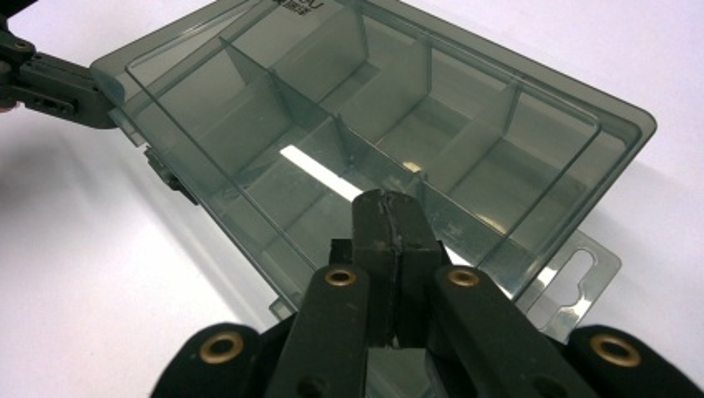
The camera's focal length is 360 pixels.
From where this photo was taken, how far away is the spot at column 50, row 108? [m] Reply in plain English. Around 0.177 m.
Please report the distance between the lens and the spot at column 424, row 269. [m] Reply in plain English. It's about 0.076 m away.
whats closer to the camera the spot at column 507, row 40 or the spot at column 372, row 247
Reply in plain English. The spot at column 372, row 247 is in front.
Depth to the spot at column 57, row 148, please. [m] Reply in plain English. Looks like 0.245 m.
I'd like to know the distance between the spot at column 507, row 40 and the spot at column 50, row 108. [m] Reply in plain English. Around 0.249 m.
